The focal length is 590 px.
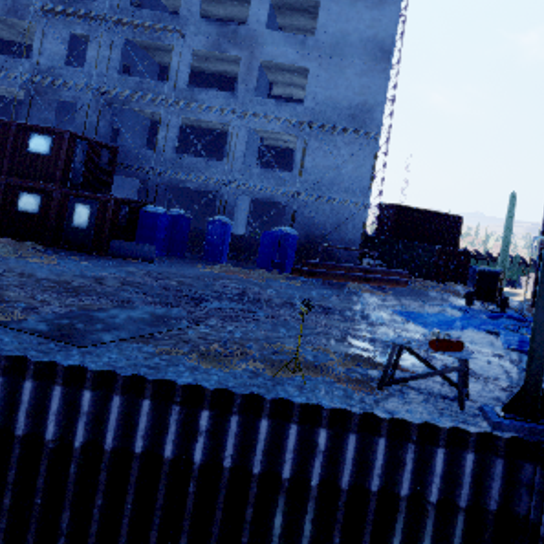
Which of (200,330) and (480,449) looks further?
(200,330)

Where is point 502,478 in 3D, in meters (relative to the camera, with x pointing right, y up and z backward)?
(3.93, -3.44, -9.96)

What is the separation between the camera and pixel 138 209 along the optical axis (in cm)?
3011

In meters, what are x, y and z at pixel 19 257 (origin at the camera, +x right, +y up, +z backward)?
(-9.00, 0.70, -22.60)

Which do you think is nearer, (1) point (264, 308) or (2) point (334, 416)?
(2) point (334, 416)

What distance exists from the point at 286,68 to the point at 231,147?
6880mm

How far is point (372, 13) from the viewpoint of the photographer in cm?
3213

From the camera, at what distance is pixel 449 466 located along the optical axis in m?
10.1

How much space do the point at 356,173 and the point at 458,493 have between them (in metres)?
24.9

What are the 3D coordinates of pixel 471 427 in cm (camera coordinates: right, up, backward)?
(352, -267, -1027)

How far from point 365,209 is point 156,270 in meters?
13.5

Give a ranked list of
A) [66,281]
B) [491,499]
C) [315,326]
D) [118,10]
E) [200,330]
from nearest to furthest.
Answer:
[491,499] < [200,330] < [315,326] < [66,281] < [118,10]

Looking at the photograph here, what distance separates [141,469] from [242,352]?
3.34 m

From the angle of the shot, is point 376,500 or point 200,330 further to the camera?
point 200,330

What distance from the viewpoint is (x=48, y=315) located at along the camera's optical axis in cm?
1384

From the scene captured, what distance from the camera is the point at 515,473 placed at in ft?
32.8

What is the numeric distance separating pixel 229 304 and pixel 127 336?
6.99 m

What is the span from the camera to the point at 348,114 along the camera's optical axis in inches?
1292

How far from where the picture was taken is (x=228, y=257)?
34.3 metres

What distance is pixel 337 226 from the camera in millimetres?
33254

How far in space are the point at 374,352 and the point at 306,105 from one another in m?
21.6

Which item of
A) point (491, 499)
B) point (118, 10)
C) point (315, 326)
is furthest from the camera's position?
point (118, 10)

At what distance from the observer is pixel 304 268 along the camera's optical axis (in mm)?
29030
